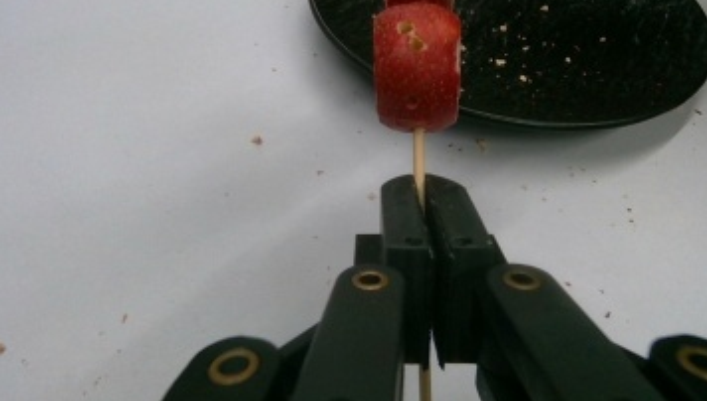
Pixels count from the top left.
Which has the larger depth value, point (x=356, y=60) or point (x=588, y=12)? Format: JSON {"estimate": "point (x=588, y=12)"}
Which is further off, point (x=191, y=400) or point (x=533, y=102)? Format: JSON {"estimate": "point (x=533, y=102)"}
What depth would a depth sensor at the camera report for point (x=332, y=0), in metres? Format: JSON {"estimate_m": 0.215}
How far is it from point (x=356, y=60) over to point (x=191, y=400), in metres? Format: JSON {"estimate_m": 0.156}
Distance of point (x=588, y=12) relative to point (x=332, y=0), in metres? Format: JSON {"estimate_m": 0.144}
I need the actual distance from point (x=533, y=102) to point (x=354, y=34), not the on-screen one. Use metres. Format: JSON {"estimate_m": 0.087}
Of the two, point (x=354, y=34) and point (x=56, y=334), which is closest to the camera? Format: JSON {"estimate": "point (x=56, y=334)"}
